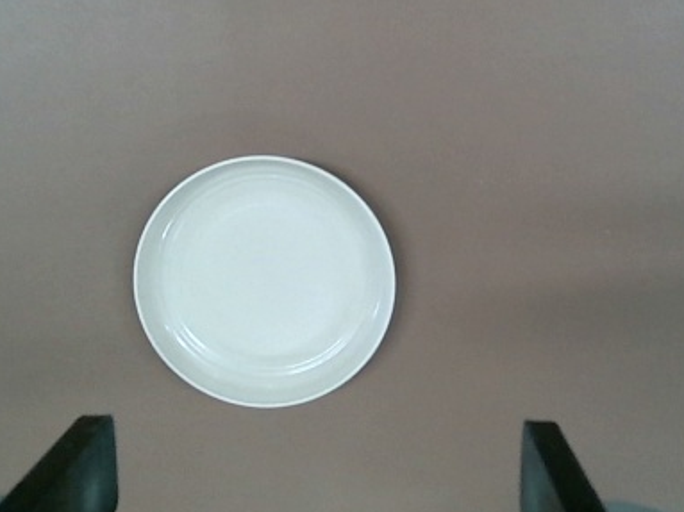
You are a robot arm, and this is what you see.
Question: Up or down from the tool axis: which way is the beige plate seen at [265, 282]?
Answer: down

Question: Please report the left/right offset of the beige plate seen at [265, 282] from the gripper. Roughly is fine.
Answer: left 0.07 metres

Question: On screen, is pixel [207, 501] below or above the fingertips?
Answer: below

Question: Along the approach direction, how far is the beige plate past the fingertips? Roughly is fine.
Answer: 0.37 metres

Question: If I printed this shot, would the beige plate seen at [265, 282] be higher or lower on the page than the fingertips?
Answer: higher

